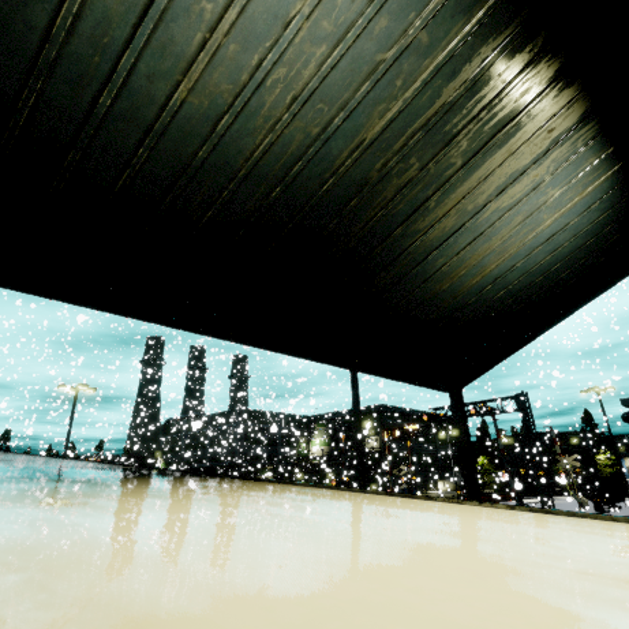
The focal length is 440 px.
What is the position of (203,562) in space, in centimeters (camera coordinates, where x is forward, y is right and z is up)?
(106, -26, -57)

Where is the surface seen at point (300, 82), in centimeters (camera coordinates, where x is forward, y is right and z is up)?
(390, -13, 218)

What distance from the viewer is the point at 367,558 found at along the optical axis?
1.18 metres

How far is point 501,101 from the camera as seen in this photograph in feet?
15.8

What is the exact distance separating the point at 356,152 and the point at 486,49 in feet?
5.28

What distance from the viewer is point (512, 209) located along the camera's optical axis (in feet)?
21.0

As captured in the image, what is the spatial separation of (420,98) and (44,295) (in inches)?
184

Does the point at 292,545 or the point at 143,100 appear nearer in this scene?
the point at 292,545

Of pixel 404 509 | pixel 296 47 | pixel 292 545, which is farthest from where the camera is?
pixel 296 47

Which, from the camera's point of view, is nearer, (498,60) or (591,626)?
(591,626)

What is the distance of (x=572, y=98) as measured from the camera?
5117 mm

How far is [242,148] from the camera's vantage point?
13.9 feet

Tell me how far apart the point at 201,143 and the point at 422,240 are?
11.5 feet

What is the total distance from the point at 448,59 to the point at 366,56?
909mm

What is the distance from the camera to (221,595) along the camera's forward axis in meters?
0.84

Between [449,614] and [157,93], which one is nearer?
[449,614]

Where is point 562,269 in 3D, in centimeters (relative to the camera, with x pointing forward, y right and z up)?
(829, 465, 89)

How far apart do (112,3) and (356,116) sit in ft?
7.80

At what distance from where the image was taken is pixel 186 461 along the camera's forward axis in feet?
258

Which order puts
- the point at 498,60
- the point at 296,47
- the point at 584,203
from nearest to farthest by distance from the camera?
the point at 296,47 → the point at 498,60 → the point at 584,203

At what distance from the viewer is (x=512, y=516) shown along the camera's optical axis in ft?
7.24

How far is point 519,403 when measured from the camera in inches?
1296

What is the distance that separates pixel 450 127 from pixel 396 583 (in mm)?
4946
